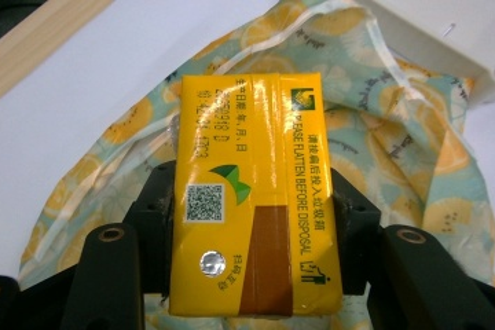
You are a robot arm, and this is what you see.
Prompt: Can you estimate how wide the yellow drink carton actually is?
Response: 4.2 cm

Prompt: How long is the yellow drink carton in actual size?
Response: 6.6 cm

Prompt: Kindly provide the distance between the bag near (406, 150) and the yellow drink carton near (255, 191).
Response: 15.9 cm

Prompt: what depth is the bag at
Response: 19.1 cm

